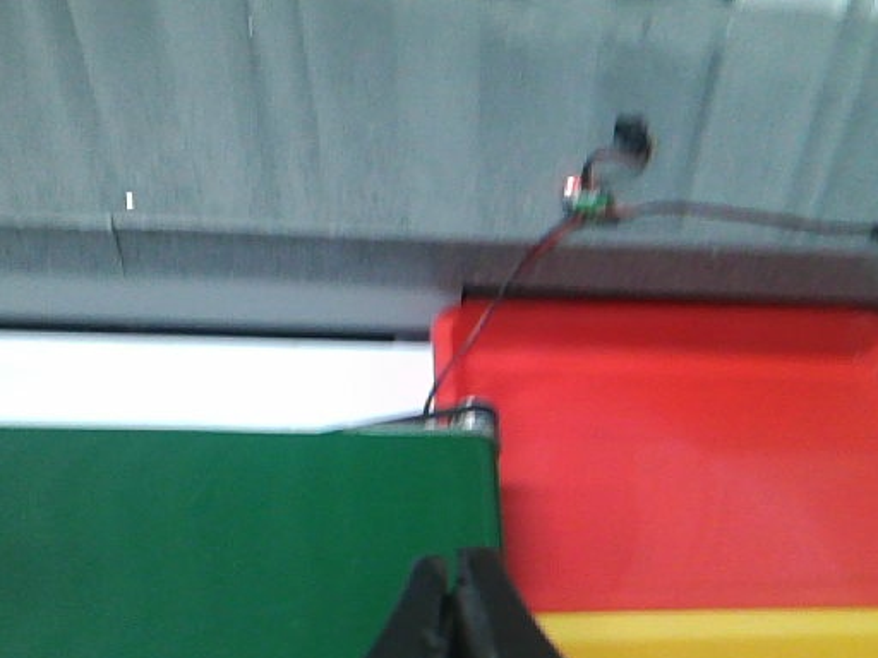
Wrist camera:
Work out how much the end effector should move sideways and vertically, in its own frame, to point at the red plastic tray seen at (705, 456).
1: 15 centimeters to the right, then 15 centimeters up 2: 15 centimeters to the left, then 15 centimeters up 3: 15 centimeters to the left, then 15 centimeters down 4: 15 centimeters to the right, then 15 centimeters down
4
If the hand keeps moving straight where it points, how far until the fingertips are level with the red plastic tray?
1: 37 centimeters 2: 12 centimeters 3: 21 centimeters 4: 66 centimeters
1
